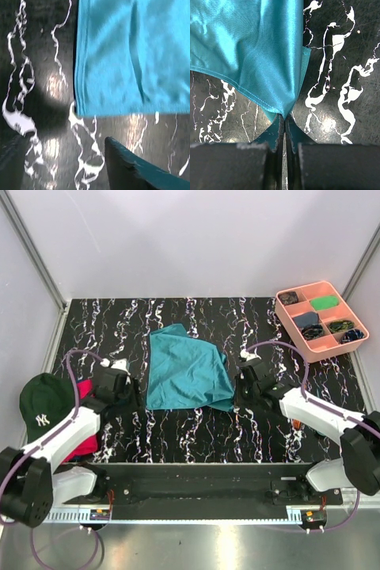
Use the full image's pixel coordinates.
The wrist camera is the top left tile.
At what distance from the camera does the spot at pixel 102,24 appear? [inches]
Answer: about 7.8 inches
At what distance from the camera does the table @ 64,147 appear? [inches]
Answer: about 7.8 inches
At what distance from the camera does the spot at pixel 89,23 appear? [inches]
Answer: about 7.6 inches
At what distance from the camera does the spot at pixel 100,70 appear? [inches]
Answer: about 7.9 inches
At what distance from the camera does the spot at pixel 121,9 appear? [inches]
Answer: about 7.9 inches
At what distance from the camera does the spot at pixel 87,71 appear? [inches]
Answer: about 7.8 inches
